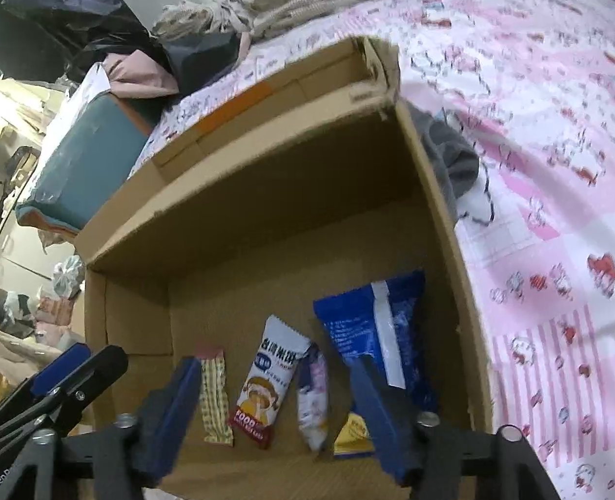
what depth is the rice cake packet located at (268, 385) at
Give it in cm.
21.1

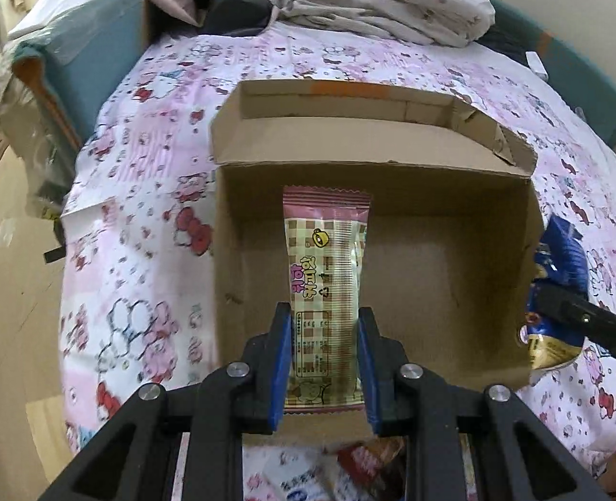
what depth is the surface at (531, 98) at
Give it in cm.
60.9

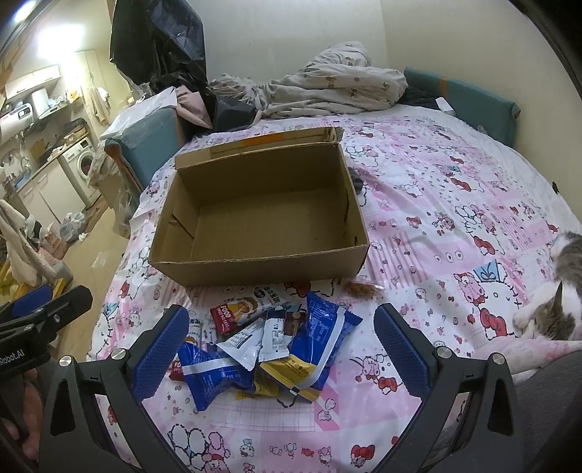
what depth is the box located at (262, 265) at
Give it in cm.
26.2

